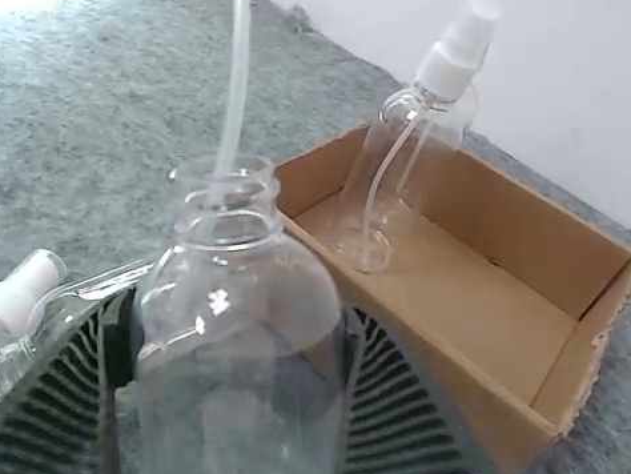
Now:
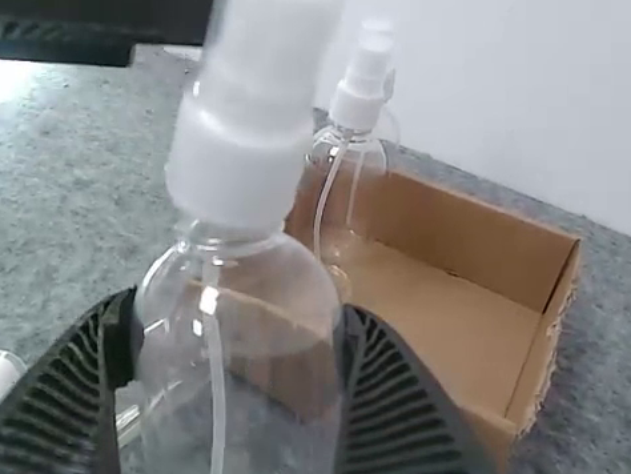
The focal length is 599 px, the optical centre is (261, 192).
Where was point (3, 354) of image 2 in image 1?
[45, 253]
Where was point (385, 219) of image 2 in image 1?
[436, 194]
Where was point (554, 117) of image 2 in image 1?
[626, 124]
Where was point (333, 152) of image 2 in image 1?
[410, 116]
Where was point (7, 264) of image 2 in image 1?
[55, 164]
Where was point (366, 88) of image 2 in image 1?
[463, 55]
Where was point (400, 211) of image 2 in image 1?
[454, 189]
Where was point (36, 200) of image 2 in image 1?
[89, 106]
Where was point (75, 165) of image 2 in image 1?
[130, 78]
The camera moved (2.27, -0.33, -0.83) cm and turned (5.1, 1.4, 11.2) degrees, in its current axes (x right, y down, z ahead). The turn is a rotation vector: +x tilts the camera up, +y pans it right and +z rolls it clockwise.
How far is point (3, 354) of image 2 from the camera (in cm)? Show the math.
Match in image 1: (45, 253)
Lens distortion: small
Without the rotation = (45, 253) rotated by (-5.1, -1.4, -11.2) degrees = (46, 352)
Parallax in x = 46 - 3 = 43 px
Pixels from centre = 46 - 261 = -215 px
Depth = (focal length * move right - pixels from centre * move ahead) / parallax = (599 * 2.27 - (-215) * (-0.83)) / 43 = (1359.73 - 178.45) / 43 = 1181.28 / 43 = 27.5 cm
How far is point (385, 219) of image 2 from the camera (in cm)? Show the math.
Match in image 1: (436, 194)
Lens distortion: small
Without the rotation = (436, 194) rotated by (-5.1, -1.4, -11.2) degrees = (423, 214)
Parallax in x = 423 - 385 = 38 px
Pixels from centre = 423 - 261 = 162 px
Depth = (focal length * move right - pixels from centre * move ahead) / parallax = (599 * 2.27 - 162 * (-0.83)) / 38 = (1359.73 - (-134.46)) / 38 = 1494.19 / 38 = 39.3 cm
